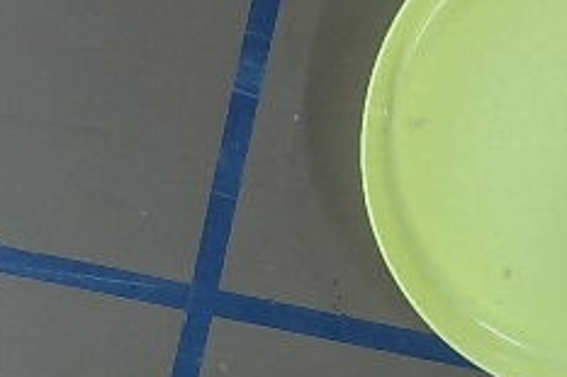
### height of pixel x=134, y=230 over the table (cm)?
Its height is 0.0cm.

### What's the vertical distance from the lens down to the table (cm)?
The camera is at 39.9cm.

